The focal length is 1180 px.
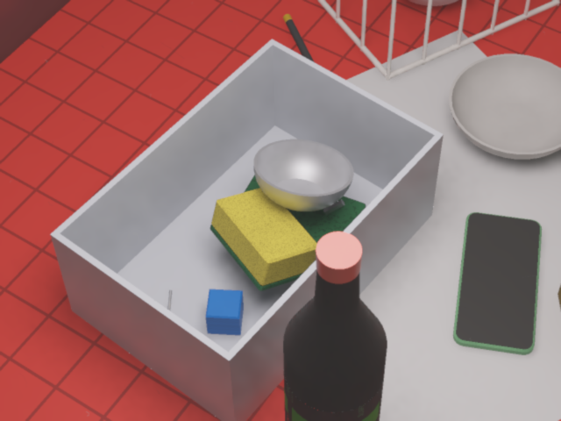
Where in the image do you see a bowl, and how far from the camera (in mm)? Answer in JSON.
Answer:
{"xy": [302, 174], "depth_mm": 1122}

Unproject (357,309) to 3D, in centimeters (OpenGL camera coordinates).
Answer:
(5.3, -6.8, -81.2)

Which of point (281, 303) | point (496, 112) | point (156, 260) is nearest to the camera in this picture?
point (281, 303)

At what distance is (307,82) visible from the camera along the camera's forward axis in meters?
1.147

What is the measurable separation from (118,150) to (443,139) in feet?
1.105

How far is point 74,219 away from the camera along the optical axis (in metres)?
1.017

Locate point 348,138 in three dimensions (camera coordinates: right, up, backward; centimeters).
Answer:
(6.7, 7.1, -116.3)

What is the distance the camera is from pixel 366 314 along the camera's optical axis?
0.831 meters

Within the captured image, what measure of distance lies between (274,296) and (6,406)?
26.2 centimetres

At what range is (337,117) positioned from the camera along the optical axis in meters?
1.151

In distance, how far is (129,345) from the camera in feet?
3.477

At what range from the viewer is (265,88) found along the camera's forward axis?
1176mm

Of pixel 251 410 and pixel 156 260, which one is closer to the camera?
pixel 251 410

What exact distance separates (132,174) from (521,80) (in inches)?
17.66

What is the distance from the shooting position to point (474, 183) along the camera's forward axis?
118.8 cm

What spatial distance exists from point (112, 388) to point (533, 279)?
0.401m

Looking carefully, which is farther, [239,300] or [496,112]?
[496,112]

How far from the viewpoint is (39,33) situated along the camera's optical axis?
133.0 cm
